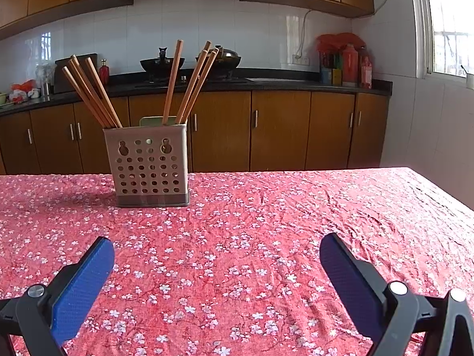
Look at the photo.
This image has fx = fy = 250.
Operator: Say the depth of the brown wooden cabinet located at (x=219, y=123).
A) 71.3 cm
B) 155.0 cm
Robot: B)
